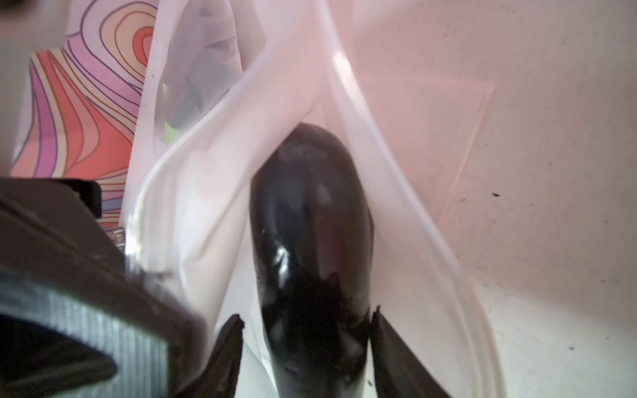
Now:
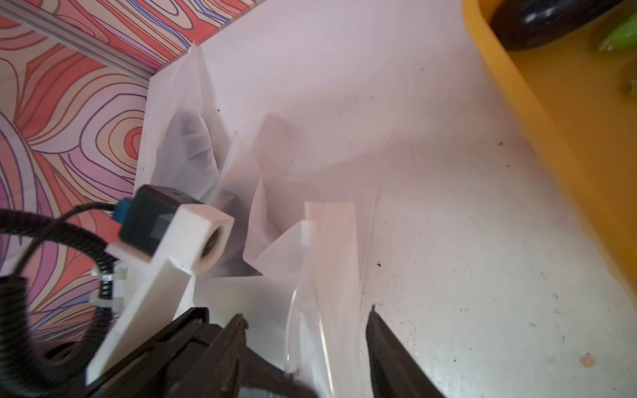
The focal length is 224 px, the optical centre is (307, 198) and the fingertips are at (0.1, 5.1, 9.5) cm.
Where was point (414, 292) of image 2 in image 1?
[520, 246]
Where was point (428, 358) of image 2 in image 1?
[521, 338]
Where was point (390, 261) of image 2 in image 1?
[483, 200]
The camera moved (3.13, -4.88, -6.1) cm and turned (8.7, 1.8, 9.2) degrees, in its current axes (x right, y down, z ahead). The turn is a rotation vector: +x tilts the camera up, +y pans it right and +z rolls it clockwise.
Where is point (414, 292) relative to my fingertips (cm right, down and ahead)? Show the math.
In image 1: (520, 246)
Lens distortion: small
Corrected for the turn = (520, 246) rotated by (-8.7, -1.8, -9.2) degrees = (521, 246)
Disparity in x = 521 − 414 = 107 px
Pixels from centre = 521 − 307 = 214 px
Depth = (focal length × move right − pixels from centre × move ahead) ÷ disparity = (224 × 3.13 − 214 × (-6.1)) ÷ 107 = (701.12 − (-1305.4)) ÷ 107 = 2006.52 ÷ 107 = 18.8 cm
Right of the camera ≈ 9.1 cm
Down from the camera ≈ 7.4 cm
From the fingertips = (right, down, depth) − fingertips = (9.1, 7.4, 18.8) − (0.1, 5.1, 9.5) = (9.0, 2.3, 9.3) cm
Is that point where the fingertips would close? no
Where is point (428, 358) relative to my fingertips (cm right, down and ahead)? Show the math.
In image 1: (521, 338)
Lens distortion: small
Corrected for the turn = (521, 338) rotated by (-8.7, -1.8, -9.2) degrees = (552, 345)
Disparity in x = 552 − 428 = 124 px
Pixels from centre = 552 − 307 = 245 px
Depth = (focal length × move right − pixels from centre × move ahead) ÷ disparity = (224 × 3.13 − 245 × (-6.1)) ÷ 124 = (701.12 − (-1494.5)) ÷ 124 = 2195.62 ÷ 124 = 17.7 cm
Right of the camera ≈ 9.6 cm
Down from the camera ≈ 11.9 cm
From the fingertips = (right, down, depth) − fingertips = (9.6, 11.9, 17.7) − (0.1, 5.1, 9.5) = (9.5, 6.8, 8.2) cm
Is that point where the fingertips would close? no
